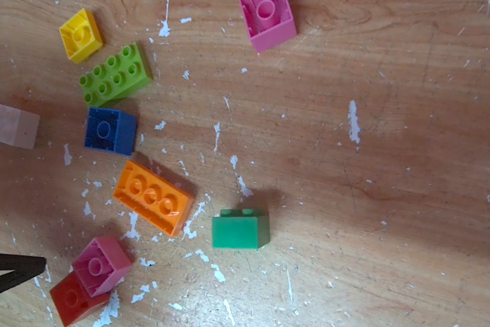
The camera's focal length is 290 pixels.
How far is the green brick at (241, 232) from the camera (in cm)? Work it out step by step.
Real size ~ 2.4 cm
Edges: (241, 209), (241, 248)
Apparent size = 248 - 209 = 39 px
Distance = focal length * real size / apparent size = 290 * 2.4 / 39 = 17.8 cm
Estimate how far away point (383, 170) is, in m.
0.20
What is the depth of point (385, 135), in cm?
19.5
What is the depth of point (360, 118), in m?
0.20
